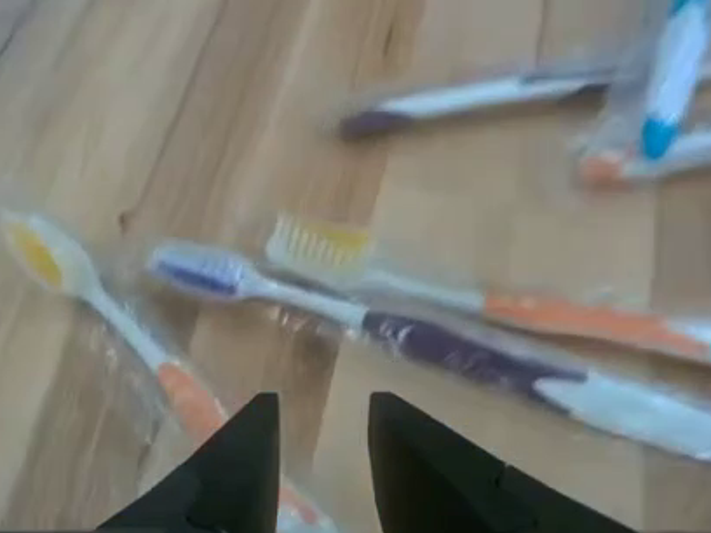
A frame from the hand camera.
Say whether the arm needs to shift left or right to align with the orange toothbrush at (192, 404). left
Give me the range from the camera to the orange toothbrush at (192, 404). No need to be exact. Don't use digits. sixteen centimetres
